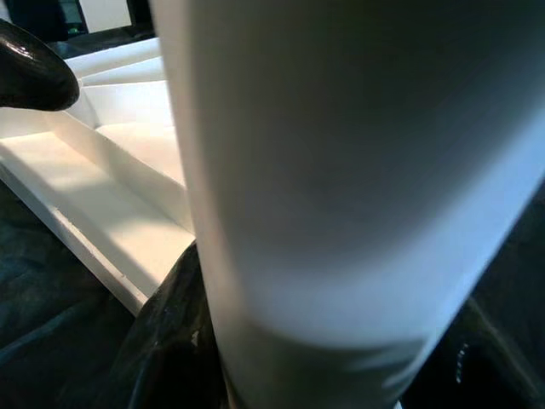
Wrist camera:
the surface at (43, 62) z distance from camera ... 10cm
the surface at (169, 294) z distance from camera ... 7cm
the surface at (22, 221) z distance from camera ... 20cm
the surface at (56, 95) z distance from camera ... 10cm
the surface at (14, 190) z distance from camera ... 22cm
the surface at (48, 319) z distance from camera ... 15cm
